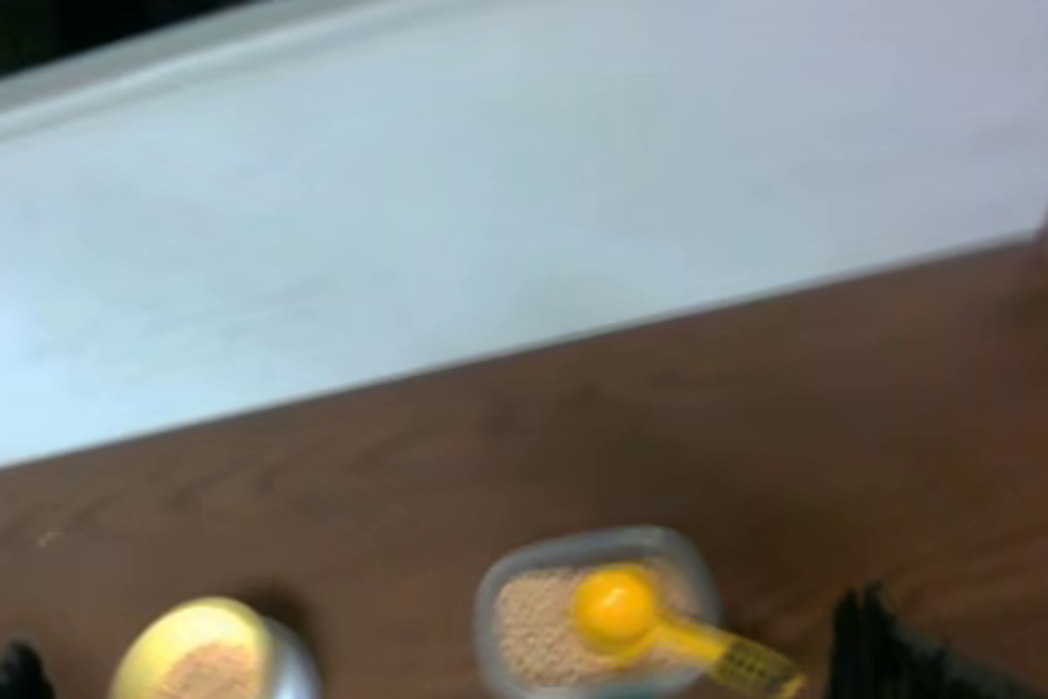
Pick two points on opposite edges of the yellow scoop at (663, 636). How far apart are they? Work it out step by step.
True span ≈ 14.6 cm
Opposite edges: (580, 583), (753, 693)
Span in the image = √((753 − 580)² + (693 − 583)²) = 205 px
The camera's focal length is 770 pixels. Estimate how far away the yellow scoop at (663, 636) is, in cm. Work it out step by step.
Depth = focal length × true span / span in the image = 770 × 14.6 / 205 = 54.8 cm
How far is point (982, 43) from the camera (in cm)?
59.2
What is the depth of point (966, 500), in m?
0.60
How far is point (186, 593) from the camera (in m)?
0.72
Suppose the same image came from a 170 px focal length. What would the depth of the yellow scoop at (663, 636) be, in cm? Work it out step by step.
Depth = focal length × true span / span in the image = 170 × 14.6 / 205 = 12.1 cm
